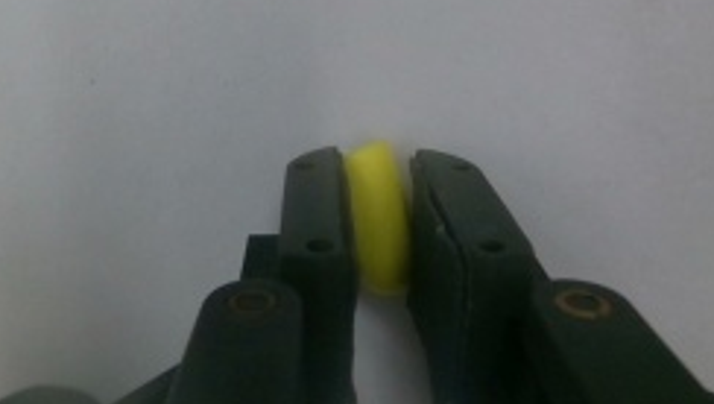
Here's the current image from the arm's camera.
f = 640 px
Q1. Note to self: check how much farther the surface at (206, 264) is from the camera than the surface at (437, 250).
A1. 3.5cm

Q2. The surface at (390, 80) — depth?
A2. 11.7cm

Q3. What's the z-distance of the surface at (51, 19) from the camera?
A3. 12.0cm

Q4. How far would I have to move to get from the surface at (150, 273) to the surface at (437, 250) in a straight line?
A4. 5.9cm

